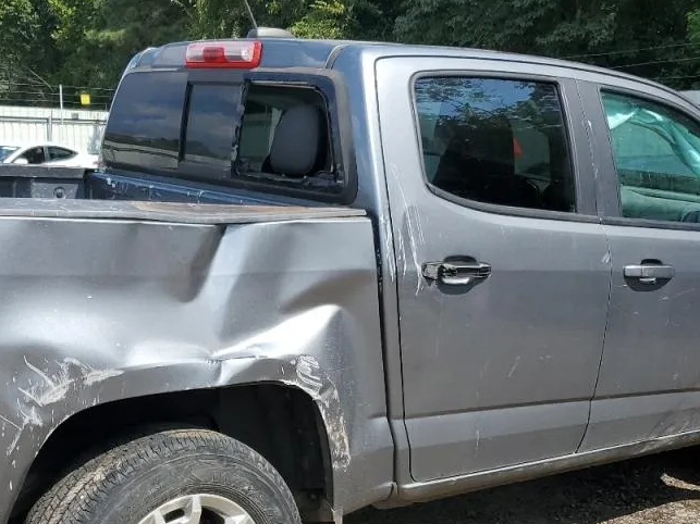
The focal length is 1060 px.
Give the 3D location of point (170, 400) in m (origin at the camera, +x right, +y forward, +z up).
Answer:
(-0.53, 3.06, -0.41)

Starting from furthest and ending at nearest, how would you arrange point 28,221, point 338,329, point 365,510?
1. point 365,510
2. point 338,329
3. point 28,221

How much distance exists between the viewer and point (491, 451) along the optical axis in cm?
364

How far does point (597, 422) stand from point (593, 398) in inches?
4.1

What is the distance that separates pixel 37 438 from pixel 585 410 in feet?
6.93

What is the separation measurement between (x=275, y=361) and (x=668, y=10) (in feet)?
76.0

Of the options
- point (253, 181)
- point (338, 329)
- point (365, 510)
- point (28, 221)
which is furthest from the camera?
point (365, 510)

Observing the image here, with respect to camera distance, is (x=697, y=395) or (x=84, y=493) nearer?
(x=84, y=493)

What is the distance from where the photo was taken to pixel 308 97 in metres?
3.57

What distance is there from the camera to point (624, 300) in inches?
156

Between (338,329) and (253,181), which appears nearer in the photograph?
(338,329)

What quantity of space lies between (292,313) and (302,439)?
17.8 inches

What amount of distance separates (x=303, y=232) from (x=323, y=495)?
0.84 meters

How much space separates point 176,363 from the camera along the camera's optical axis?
2790mm

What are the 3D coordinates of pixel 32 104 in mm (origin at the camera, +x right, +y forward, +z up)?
(-12501, 41346, 6190)

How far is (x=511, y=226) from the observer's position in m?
3.62

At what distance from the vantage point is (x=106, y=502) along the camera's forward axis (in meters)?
2.68

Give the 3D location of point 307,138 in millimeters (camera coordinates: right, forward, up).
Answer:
(-143, 3524, 402)

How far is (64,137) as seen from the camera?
1057 inches

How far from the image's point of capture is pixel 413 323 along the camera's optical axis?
10.9ft

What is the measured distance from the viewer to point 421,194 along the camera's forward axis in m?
3.41

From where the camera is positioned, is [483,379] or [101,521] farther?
[483,379]

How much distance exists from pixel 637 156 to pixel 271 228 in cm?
180
